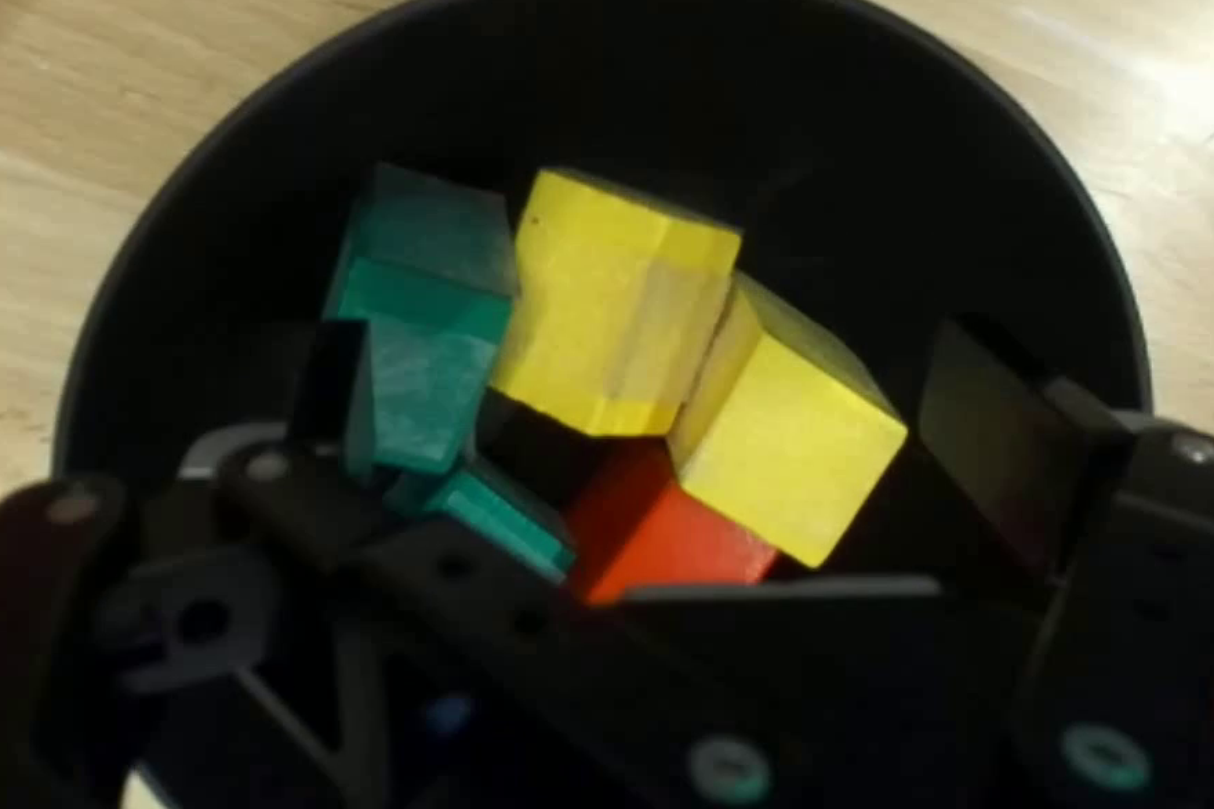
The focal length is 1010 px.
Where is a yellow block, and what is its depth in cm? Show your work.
Position in the image: (624, 258)
Edges: (565, 422), (645, 196)
Size in pixels = sqrt((645 - 565)**2 + (422 - 196)**2) = 240 px
Physical size ~ 4.1 cm
Depth = focal length * physical size / size in pixels = 1010 * 4.1 / 240 = 17.3 cm
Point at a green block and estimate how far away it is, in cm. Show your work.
Position in the image: (428, 268)
Edges: (329, 298), (498, 345)
Size in pixels = sqrt((498 - 329)**2 + (345 - 298)**2) = 175 px
Physical size ~ 2.8 cm
Depth = focal length * physical size / size in pixels = 1010 * 2.8 / 175 = 16.2 cm
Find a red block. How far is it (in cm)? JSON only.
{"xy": [649, 537], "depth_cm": 18.9}
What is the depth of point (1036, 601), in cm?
17.2
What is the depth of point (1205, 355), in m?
0.229
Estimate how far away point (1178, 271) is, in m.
0.222
